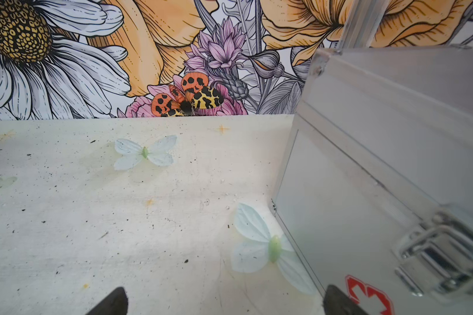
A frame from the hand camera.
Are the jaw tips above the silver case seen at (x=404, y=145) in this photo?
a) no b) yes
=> a)
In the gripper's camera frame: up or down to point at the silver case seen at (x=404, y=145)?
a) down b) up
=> b)
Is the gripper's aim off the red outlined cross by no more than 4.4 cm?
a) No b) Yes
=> a)
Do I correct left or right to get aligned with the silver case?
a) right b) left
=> a)
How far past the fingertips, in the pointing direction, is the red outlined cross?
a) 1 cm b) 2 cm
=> b)
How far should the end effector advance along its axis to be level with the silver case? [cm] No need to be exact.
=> 3 cm
